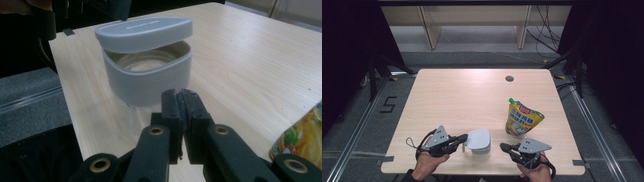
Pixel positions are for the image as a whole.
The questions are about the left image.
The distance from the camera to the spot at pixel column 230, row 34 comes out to 0.42 m.
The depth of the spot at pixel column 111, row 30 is 0.15 m.
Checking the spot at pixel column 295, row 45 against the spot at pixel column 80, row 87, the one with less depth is the spot at pixel column 80, row 87.
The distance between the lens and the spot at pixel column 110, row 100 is 0.26 m.
